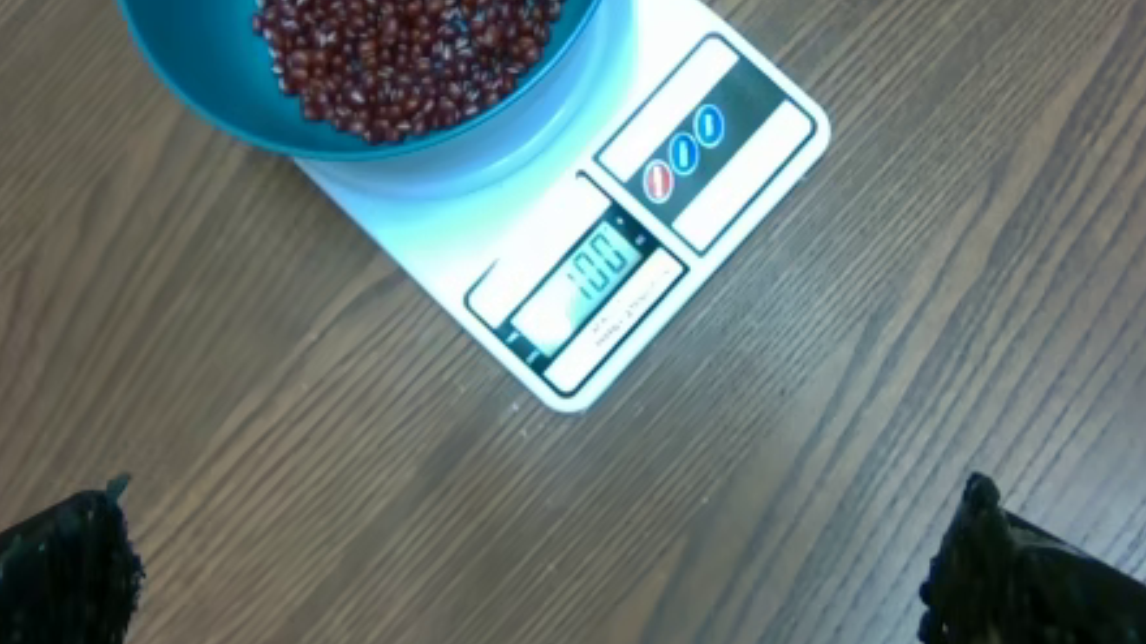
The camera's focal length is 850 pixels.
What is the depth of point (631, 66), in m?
0.325
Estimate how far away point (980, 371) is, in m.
0.314
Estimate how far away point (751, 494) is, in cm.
31.8
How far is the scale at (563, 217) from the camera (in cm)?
32.7
